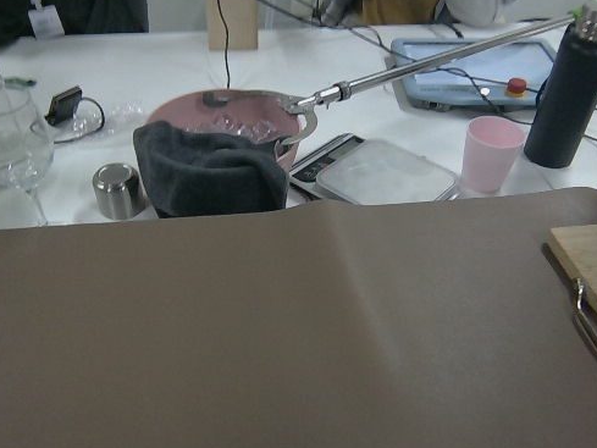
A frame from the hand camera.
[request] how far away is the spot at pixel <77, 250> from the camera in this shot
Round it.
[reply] Roughly 53 centimeters
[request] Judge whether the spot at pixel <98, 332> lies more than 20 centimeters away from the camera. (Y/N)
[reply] Y
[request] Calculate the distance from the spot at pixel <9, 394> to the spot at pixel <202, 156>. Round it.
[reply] Roughly 35 centimeters
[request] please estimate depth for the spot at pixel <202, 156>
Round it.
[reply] Roughly 68 centimeters
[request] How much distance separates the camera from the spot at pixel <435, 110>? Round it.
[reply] Roughly 94 centimeters
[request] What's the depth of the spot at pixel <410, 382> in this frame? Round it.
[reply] Roughly 44 centimeters
